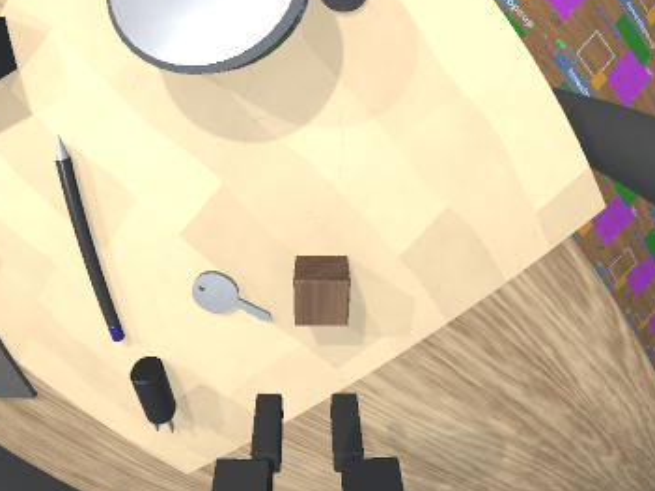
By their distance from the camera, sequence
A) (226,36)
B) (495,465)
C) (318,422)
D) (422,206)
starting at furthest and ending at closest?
(495,465) > (318,422) > (422,206) > (226,36)

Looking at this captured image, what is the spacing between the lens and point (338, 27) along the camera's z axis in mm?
167

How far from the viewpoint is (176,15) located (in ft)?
0.43

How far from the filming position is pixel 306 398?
0.27 m

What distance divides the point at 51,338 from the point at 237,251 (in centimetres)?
17.6

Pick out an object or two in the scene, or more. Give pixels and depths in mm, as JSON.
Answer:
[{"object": "plug", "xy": [153, 391], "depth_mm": 235}, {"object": "key", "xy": [222, 295], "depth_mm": 227}, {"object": "pen", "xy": [86, 239], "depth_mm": 203}, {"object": "cube", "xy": [321, 290], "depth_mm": 197}]

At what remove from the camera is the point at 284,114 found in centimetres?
18.6

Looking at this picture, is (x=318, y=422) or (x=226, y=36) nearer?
(x=226, y=36)

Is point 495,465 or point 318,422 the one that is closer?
point 318,422

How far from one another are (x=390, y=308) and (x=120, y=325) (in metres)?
0.18

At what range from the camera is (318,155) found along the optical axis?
0.642 feet

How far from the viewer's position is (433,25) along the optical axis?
0.547 feet

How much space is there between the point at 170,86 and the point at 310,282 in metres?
0.12

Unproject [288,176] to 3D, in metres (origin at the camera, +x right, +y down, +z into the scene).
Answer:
(-0.020, -0.035, 0.200)

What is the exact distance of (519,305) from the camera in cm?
24.0

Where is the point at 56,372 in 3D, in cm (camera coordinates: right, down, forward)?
(-22.5, 9.9, 26.2)

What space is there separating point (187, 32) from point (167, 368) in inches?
8.71

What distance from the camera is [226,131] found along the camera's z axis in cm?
18.9
